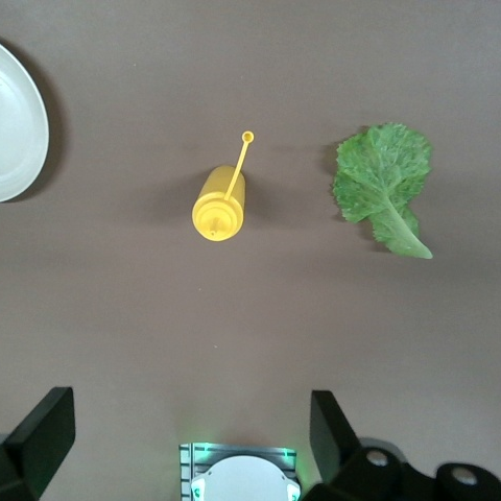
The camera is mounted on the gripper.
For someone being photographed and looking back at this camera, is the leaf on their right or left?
Left.
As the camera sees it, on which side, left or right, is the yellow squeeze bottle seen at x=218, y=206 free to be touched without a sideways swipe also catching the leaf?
Left.
